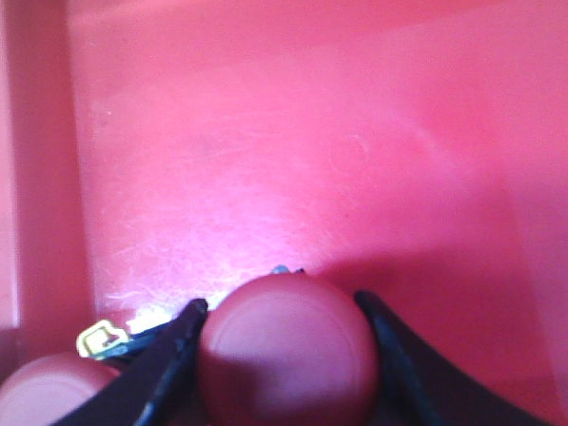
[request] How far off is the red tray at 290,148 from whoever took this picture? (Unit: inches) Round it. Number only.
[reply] 7
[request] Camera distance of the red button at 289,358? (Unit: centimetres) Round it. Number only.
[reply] 8
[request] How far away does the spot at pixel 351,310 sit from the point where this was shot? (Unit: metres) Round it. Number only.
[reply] 0.09
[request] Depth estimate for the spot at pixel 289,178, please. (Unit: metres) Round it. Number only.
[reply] 0.19
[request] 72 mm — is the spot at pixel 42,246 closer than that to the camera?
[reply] No
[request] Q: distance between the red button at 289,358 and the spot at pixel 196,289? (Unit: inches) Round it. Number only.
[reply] 4
